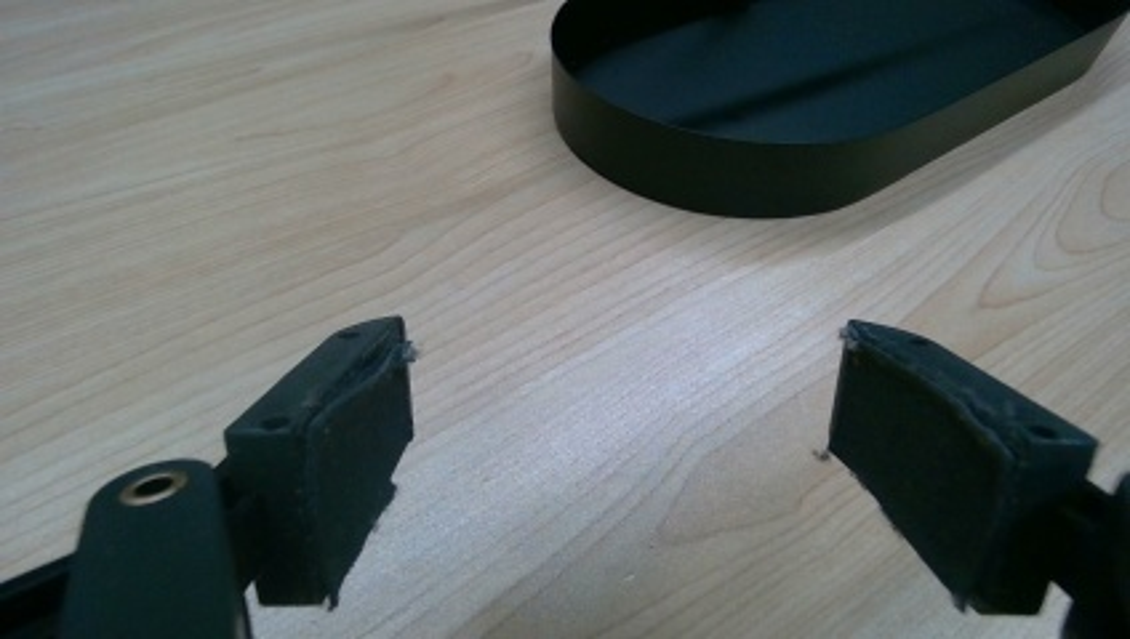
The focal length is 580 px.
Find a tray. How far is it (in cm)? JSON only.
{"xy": [744, 171], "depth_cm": 19.4}
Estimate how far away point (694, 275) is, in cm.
18.9
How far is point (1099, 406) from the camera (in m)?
0.16
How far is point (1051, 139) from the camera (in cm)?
23.7
